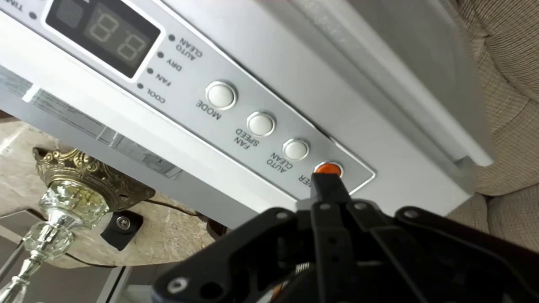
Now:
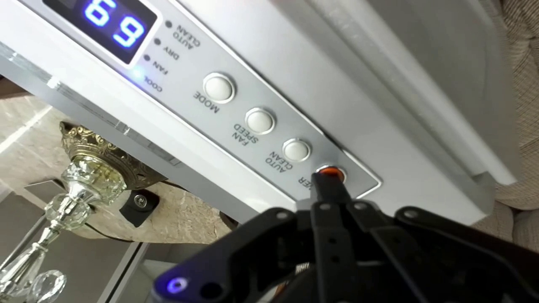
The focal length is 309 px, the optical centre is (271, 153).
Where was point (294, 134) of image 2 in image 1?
[293, 133]
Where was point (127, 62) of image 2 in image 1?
[130, 76]
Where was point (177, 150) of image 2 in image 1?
[180, 159]
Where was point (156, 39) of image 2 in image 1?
[159, 53]
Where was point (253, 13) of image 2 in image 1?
[251, 23]
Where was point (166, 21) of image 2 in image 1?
[169, 35]
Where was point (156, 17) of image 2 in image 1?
[159, 31]
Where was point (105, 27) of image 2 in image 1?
[109, 44]
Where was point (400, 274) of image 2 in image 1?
on the gripper
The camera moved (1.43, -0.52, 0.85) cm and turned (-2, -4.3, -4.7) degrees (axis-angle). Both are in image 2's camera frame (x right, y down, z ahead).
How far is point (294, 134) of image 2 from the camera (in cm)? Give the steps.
Same point in image 1: (293, 133)
Lens distortion: small
Without the rotation = (293, 133) rotated by (2, 4.3, 4.7) degrees = (319, 125)
Disparity in x = 319 − 294 = 25 px
Pixels from centre = 319 − 271 = 48 px
Depth = (focal length × move right − pixels from centre × move ahead) / disparity = (309 × 1.43 − 48 × 0.85) / 25 = (441.87 − 40.8) / 25 = 401.07 / 25 = 16.0 cm
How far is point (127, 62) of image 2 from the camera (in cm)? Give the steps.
Same point in image 1: (130, 76)
Lens distortion: small
Without the rotation = (130, 76) rotated by (2, 4.3, 4.7) degrees = (163, 57)
Disparity in x = 163 − 127 = 36 px
Pixels from centre = 163 − 271 = -108 px
Depth = (focal length × move right − pixels from centre × move ahead) / disparity = (309 × 1.43 − (-108) × 0.85) / 36 = (441.87 − (-91.8)) / 36 = 533.67 / 36 = 14.8 cm
